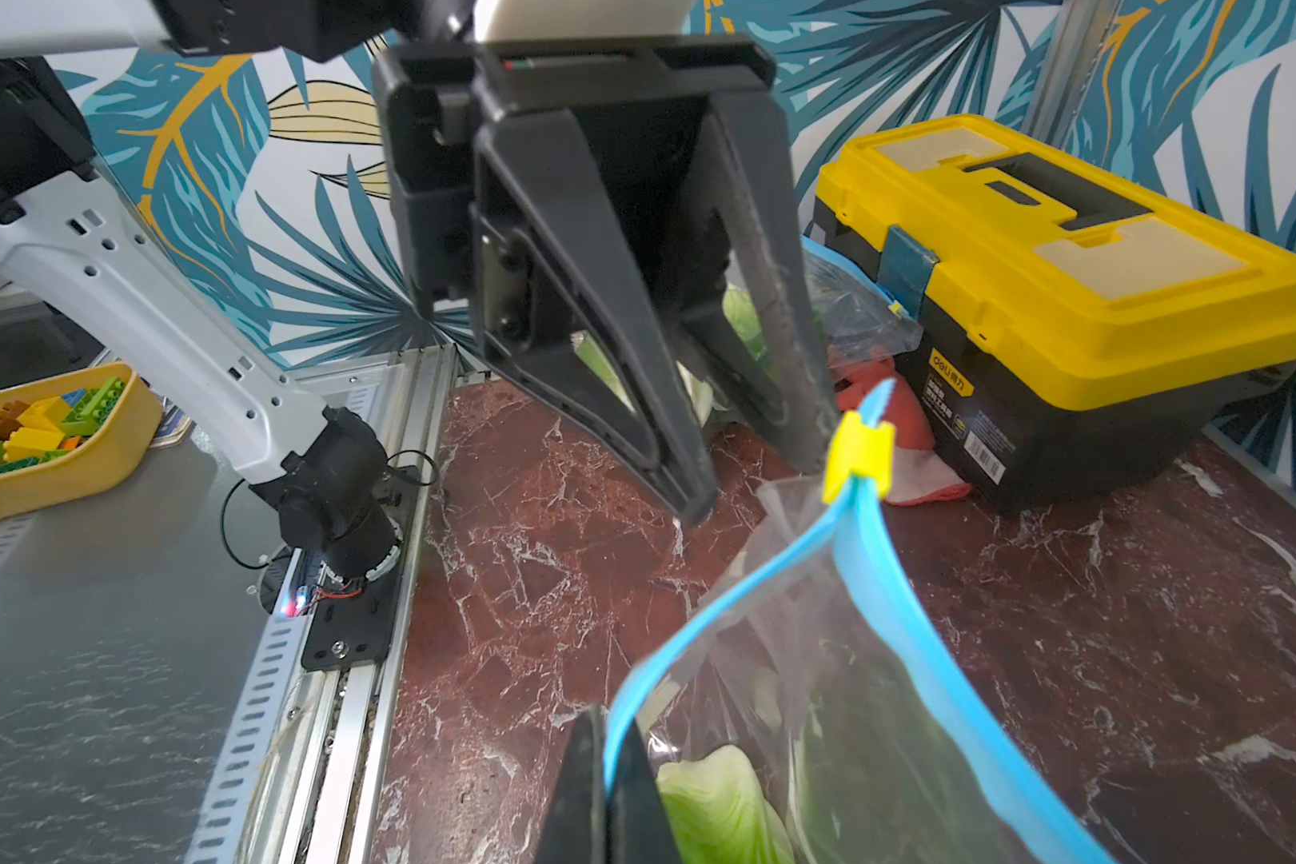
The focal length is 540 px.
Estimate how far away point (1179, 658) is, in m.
0.357
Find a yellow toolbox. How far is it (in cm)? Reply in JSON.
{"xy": [1106, 313], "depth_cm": 32.6}
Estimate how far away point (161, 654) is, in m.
0.476
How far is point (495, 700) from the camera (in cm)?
40.9
